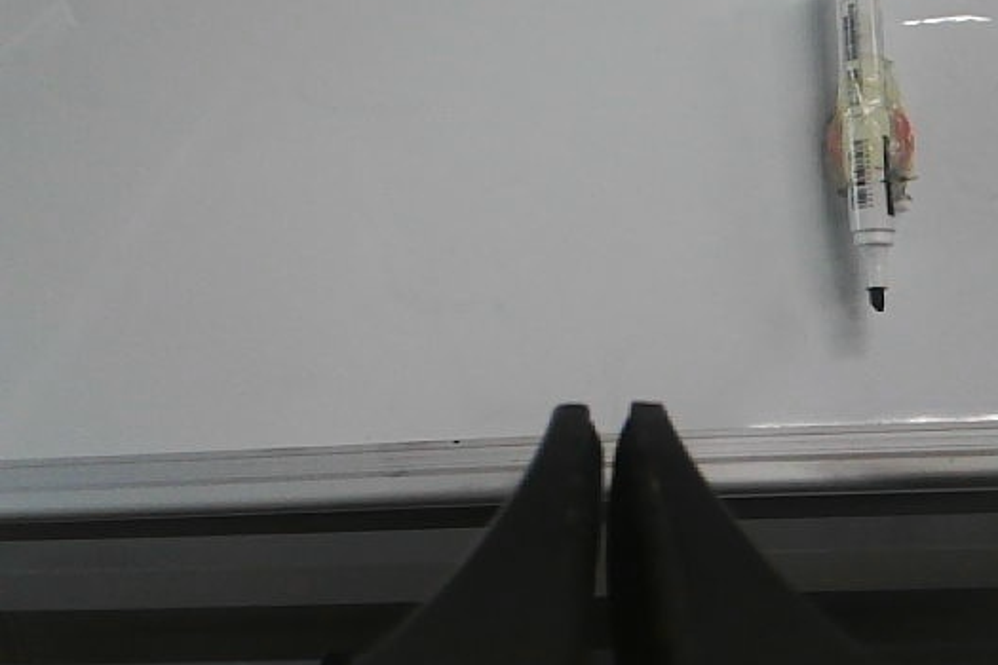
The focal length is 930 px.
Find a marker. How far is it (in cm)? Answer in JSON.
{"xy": [869, 139], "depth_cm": 31.7}
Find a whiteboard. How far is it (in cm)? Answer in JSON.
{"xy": [413, 101], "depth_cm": 35.7}
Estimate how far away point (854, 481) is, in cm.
30.4
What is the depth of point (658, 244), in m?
0.334
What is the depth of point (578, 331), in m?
0.326
